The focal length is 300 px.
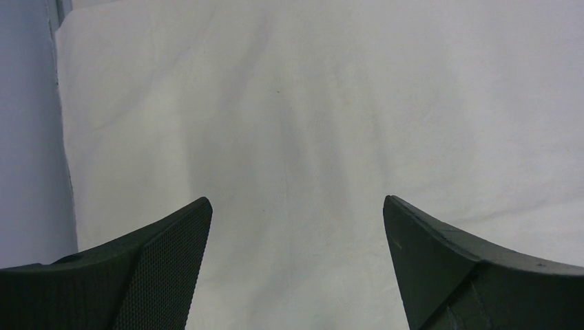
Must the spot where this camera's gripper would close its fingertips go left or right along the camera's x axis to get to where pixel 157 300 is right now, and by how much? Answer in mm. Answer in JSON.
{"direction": "left", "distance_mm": 43}

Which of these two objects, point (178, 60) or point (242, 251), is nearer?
point (242, 251)

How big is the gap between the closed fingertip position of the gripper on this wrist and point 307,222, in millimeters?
144

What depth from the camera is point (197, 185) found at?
295mm

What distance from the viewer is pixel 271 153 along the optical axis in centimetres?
29.6

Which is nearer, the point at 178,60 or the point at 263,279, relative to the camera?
the point at 263,279

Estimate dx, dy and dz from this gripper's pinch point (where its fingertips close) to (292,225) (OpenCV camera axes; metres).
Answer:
(-0.004, 0.039, 0.139)

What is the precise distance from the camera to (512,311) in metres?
0.060

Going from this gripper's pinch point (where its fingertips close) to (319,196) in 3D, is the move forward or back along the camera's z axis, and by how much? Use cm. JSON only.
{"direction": "forward", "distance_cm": 14.1}

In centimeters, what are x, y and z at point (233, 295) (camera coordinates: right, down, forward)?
(-6.1, 12.5, 28.4)

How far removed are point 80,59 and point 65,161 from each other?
11.1 cm

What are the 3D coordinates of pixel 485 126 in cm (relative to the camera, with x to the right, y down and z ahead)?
(18.7, -3.8, 29.2)

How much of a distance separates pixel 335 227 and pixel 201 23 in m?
0.252

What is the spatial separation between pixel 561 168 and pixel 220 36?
365 millimetres

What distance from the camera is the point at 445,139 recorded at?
0.959ft

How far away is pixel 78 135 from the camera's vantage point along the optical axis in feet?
1.017

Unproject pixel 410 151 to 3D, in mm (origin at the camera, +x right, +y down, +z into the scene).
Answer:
(112, -13, 292)

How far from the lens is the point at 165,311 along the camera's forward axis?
0.320 ft

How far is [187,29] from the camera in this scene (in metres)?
0.311

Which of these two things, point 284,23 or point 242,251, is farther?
point 284,23

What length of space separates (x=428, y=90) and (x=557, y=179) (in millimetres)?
151

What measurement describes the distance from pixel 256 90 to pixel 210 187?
10.8 cm

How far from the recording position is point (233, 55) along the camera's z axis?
30.7cm

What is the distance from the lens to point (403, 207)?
12.3cm

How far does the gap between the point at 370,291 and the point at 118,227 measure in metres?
0.254
